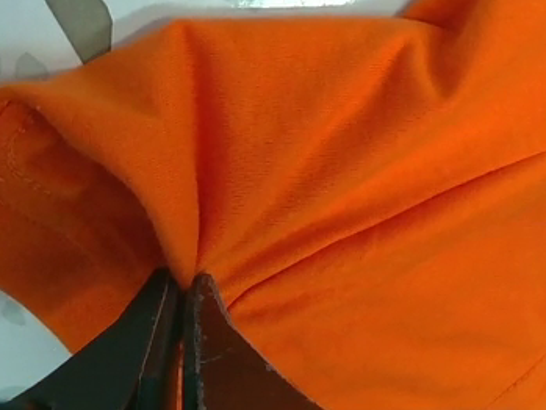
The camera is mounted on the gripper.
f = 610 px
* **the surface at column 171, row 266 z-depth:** 0.14 meters
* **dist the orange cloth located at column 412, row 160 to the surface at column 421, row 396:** 0.12 meters
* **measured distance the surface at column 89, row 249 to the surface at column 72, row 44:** 0.05 meters
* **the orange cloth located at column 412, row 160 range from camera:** 0.18 meters
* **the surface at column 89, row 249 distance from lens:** 0.15 meters
